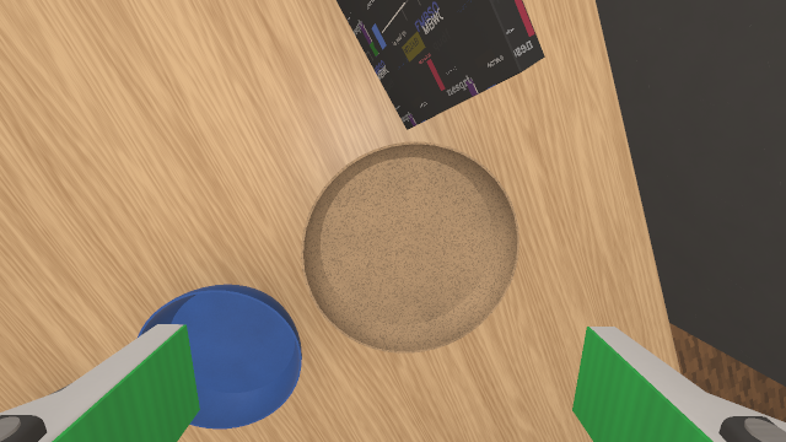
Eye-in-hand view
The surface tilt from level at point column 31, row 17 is 0 degrees.
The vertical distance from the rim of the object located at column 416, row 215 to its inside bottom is 19 mm.
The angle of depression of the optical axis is 75 degrees.
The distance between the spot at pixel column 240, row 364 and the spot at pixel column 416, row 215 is 153 mm.
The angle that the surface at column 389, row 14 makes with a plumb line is 21 degrees.
